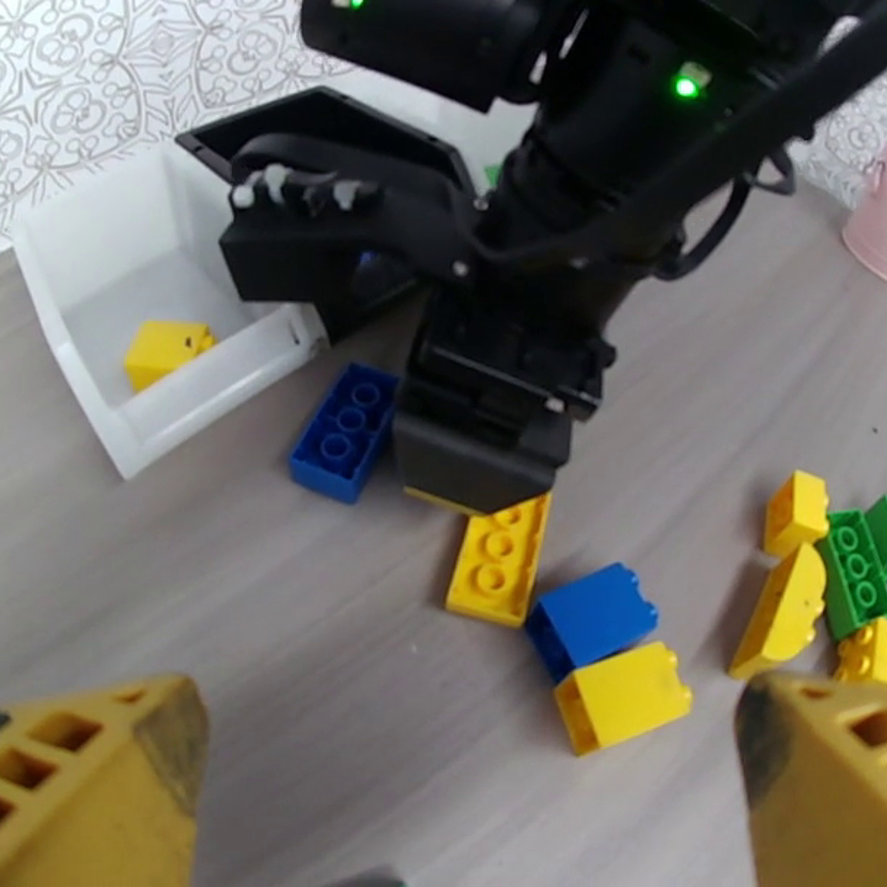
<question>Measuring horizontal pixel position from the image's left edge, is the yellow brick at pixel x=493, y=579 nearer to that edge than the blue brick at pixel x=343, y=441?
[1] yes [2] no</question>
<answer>[2]</answer>
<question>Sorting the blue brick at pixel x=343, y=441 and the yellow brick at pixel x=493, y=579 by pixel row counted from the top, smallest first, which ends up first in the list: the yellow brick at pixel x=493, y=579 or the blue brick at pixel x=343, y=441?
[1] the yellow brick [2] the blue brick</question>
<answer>[2]</answer>
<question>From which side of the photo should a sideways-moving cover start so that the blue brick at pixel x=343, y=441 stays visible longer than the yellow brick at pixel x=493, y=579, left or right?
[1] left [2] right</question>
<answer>[2]</answer>
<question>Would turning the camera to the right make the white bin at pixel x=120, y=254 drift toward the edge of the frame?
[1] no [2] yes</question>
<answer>[2]</answer>
